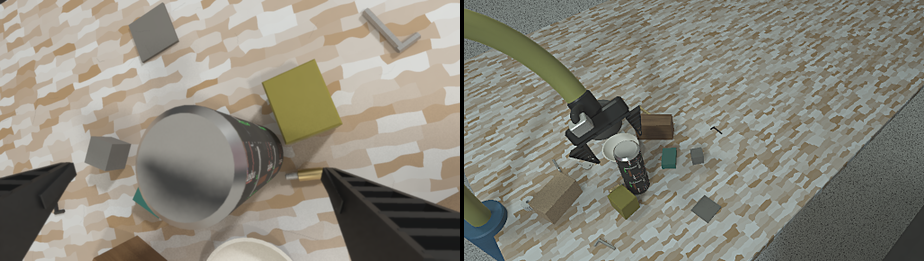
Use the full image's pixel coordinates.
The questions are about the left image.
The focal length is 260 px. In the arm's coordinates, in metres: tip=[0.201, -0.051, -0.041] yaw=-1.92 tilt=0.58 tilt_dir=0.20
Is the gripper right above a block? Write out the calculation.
Block: at (301, 103)
Going straight down, the gripper lands at: (205, 169)
Error right in the image ~ 0.033 m
Error up in the image ~ 0.039 m
Image right, in the arm's axes = (cos(yaw), sin(yaw)) = (cos(-1.92), sin(-1.92)) = (-0.342, -0.940)
Image up, in the arm's axes = (-sin(yaw), cos(yaw)) = (0.940, -0.342)
Move = error right * image right + error up * image up = 0.033 * (-0.342, -0.940) + 0.039 * (0.940, -0.342) = (0.025, -0.044) m
Target = tip + move = (0.201, -0.051) + (0.025, -0.044) = (0.226, -0.095) m
Distance to move = sqrt(0.025**2 + (-0.044)**2) = 0.051 m
Lined up (within 0.02 m)? 0.051 >= 0.02, so no
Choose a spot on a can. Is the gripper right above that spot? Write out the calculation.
Can: at (204, 165)
Going straight down, the gripper lands at: (205, 169)
Error right in the image ~ -0.001 m
Error up in the image ~ 0.002 m
Image right, in the arm's axes = (cos(yaw), sin(yaw)) = (cos(-1.92), sin(-1.92)) = (-0.342, -0.940)
Image up, in the arm's axes = (-sin(yaw), cos(yaw)) = (0.940, -0.342)
Move = error right * image right + error up * image up = -0.001 * (-0.342, -0.940) + 0.002 * (0.940, -0.342) = (0.002, 0.000) m
Target = tip + move = (0.201, -0.051) + (0.002, 0.000) = (0.203, -0.051) m
Distance to move = sqrt(0.002**2 + 0.000**2) = 0.002 m
Lined up (within 0.02 m)? 0.002 < 0.02, so yes
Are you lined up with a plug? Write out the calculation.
Plug: at (306, 174)
Going straight down, the gripper lands at: (205, 169)
Error right in the image ~ 0.035 m
Error up in the image ~ -0.014 m
Image right, in the arm's axes = (cos(yaw), sin(yaw)) = (cos(-1.92), sin(-1.92)) = (-0.342, -0.940)
Image up, in the arm's axes = (-sin(yaw), cos(yaw)) = (0.940, -0.342)
Move = error right * image right + error up * image up = 0.035 * (-0.342, -0.940) + (-0.014) * (0.940, -0.342) = (-0.025, -0.028) m
Target = tip + move = (0.201, -0.051) + (-0.025, -0.028) = (0.176, -0.079) m
Distance to move = sqrt((-0.025)**2 + (-0.028)**2) = 0.038 m
Lined up (within 0.02 m)? 0.038 >= 0.02, so no
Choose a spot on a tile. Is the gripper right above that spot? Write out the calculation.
Tile: at (153, 32)
Going straight down, the gripper lands at: (205, 169)
Error right in the image ~ -0.119 m
Error up in the image ~ 0.123 m
Image right, in the arm's axes = (cos(yaw), sin(yaw)) = (cos(-1.92), sin(-1.92)) = (-0.342, -0.940)
Image up, in the arm's axes = (-sin(yaw), cos(yaw)) = (0.940, -0.342)
Move = error right * image right + error up * image up = -0.119 * (-0.342, -0.940) + 0.123 * (0.940, -0.342) = (0.156, 0.070) m
Target = tip + move = (0.201, -0.051) + (0.156, 0.070) = (0.357, 0.019) m
Distance to move = sqrt(0.156**2 + 0.070**2) = 0.171 m
Lined up (within 0.02 m)? 0.171 >= 0.02, so no
